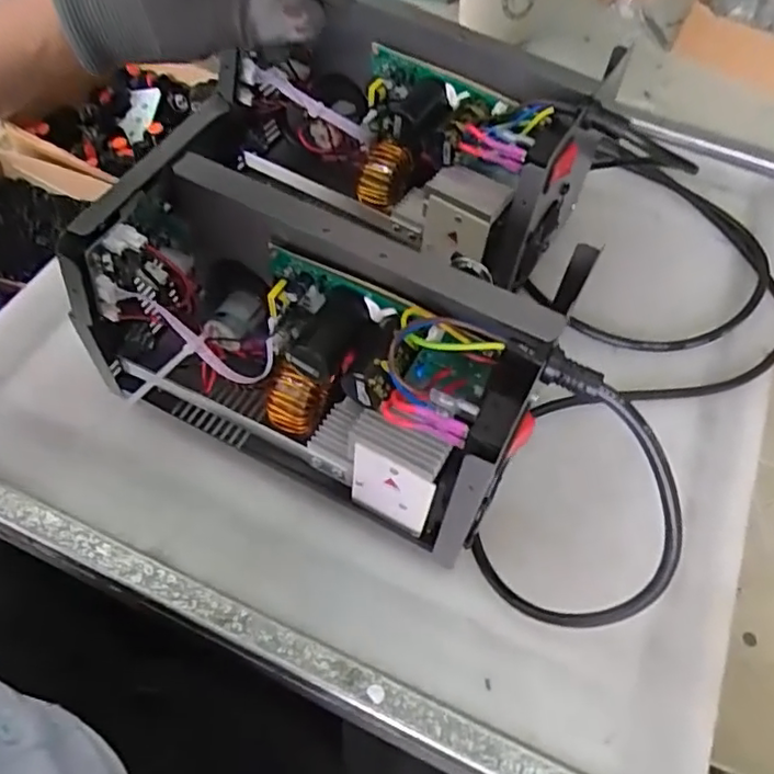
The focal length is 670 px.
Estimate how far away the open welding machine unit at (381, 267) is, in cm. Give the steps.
Opposite edges: (86, 209), (497, 475)
Real size ≈ 30.2 cm
Size in pixels = √((497 - 86)² + (475 - 209)²) = 490 px
Distance from the camera = focal length × real size / size in pixels = 670 × 30.2 / 490 = 41.3 cm
